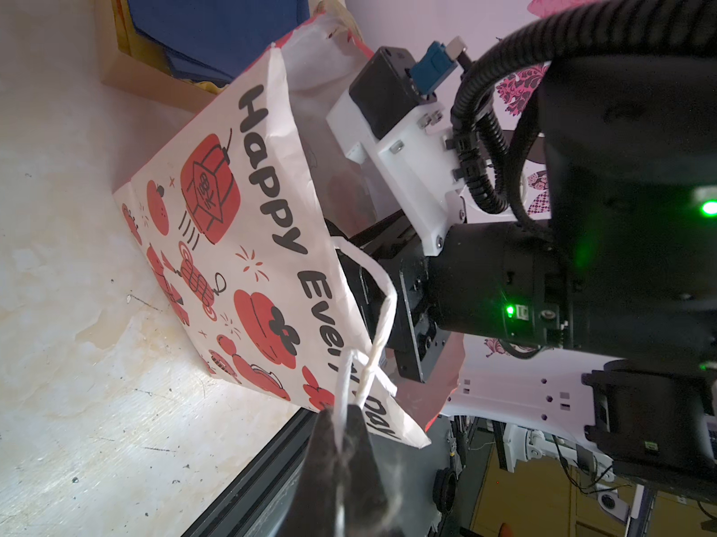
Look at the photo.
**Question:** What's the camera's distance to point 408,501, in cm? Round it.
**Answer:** approximately 67 cm

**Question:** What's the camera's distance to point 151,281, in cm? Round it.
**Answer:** approximately 29 cm

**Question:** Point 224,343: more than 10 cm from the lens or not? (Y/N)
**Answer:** Y

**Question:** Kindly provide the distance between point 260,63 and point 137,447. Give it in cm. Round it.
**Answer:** approximately 34 cm

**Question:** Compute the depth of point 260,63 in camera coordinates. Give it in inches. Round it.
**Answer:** approximately 4 in

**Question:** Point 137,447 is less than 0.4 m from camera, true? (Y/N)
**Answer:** Y

